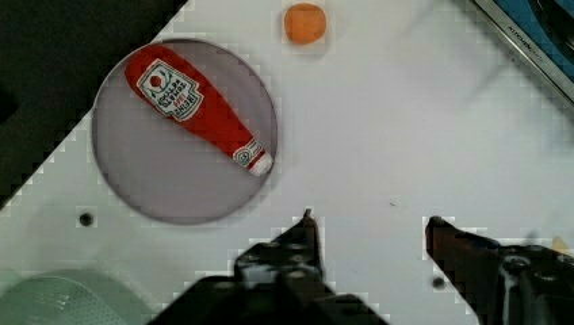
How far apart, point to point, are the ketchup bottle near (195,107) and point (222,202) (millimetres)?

129 mm.

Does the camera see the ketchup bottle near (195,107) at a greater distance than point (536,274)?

Yes.

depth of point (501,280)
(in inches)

4.8 in.

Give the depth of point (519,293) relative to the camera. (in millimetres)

115 mm.

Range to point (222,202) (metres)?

0.551 m.

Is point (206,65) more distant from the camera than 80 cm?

No.

